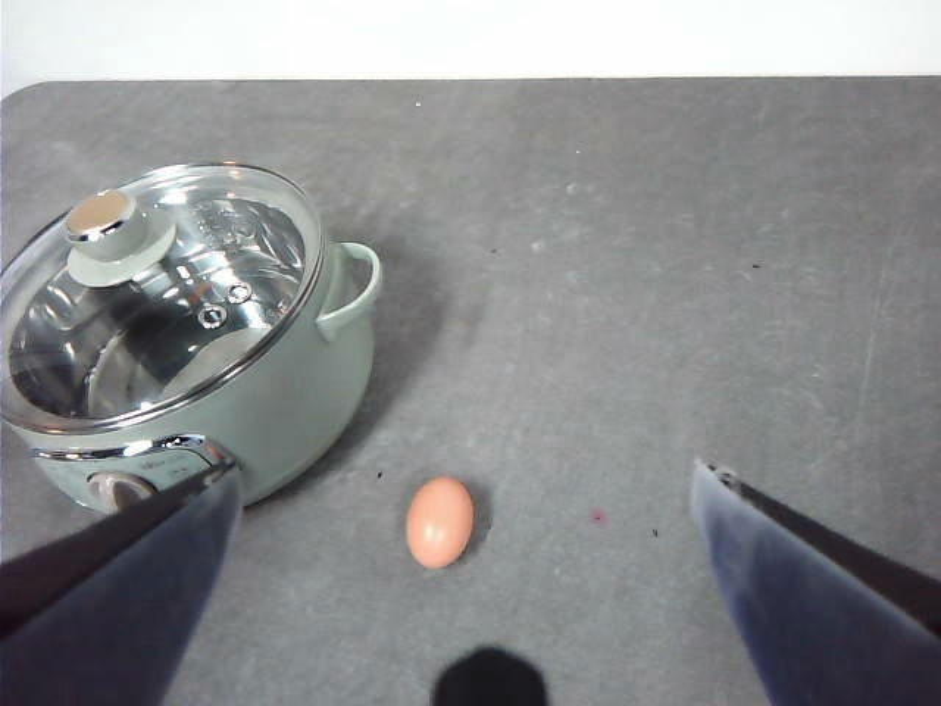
right of the claw: the egg?
[a] Yes
[b] No
-> b
gripper pushed 9cm where it points... still short of the egg?
[a] Yes
[b] No
-> a
How far above or below the gripper's pointing line is the egg in the wrist camera image?
[a] 18cm down
[b] 18cm up
-> a
